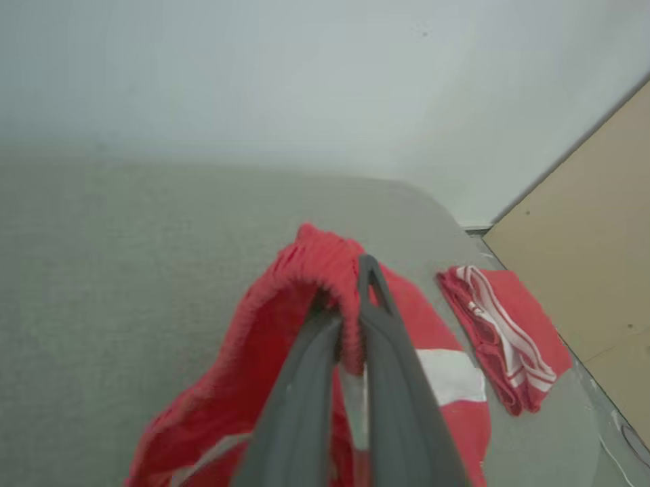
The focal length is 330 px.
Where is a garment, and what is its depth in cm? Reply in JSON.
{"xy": [522, 352], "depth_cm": 36.9}
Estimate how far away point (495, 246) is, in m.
1.339
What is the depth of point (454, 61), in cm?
59.8
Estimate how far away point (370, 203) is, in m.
0.473
